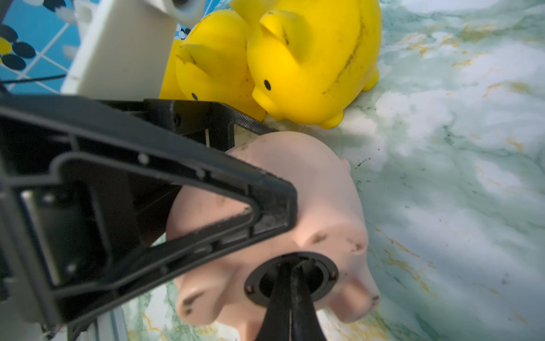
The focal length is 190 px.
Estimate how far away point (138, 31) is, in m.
0.095
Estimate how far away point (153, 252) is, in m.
0.066
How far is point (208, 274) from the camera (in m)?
0.071
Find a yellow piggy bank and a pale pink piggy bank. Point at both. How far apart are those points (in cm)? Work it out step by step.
Yellow piggy bank: at (315, 40), depth ≈ 12.3 cm
Pale pink piggy bank: at (330, 232), depth ≈ 7.4 cm
Offset in the image plane ≈ 10.0 cm
Depth offset = 12.3 - 7.4 = 4.9 cm
Straight-line distance = sqrt(offset in the image plane^2 + depth offset^2) = sqrt(10.0^2 + 4.9^2) = 11.1 cm
